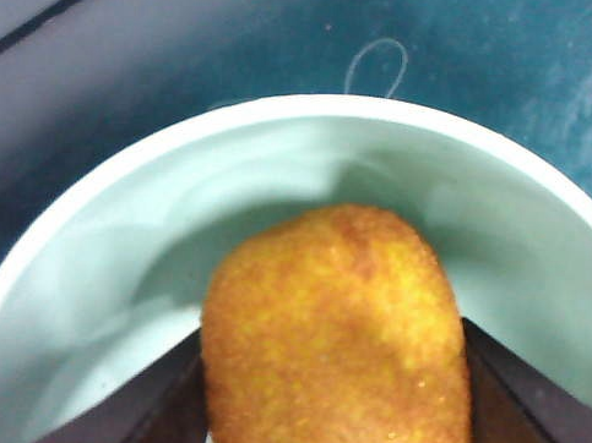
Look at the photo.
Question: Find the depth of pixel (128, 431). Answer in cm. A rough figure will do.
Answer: Maybe 8cm.

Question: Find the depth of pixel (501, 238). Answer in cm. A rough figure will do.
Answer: Maybe 11cm.

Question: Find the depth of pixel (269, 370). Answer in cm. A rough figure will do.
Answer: Maybe 9cm.

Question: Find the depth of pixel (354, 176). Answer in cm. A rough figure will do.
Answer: Maybe 12cm.

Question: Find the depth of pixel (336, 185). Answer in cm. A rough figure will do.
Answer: Maybe 12cm.

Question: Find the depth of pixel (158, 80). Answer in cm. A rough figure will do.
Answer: Maybe 14cm.

